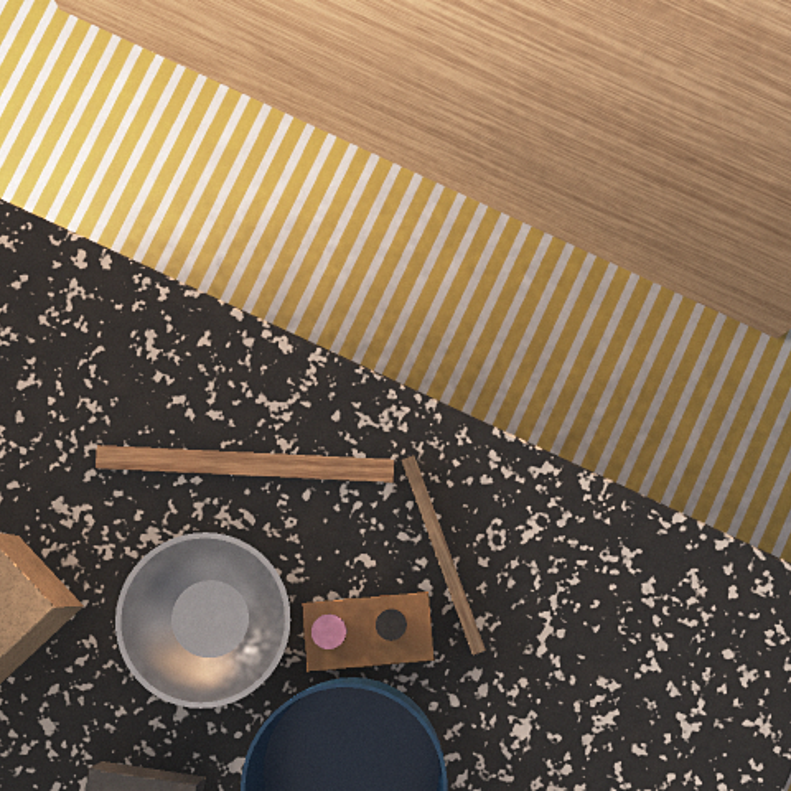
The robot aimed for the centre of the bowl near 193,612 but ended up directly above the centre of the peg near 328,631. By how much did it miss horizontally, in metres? 0.08
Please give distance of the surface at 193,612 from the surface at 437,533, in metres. 0.16
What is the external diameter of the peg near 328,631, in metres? 0.02
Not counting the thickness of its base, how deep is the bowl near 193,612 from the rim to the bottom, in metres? 0.03
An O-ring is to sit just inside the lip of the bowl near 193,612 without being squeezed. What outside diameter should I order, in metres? 0.10
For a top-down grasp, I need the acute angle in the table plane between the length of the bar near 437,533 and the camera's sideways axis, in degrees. 70
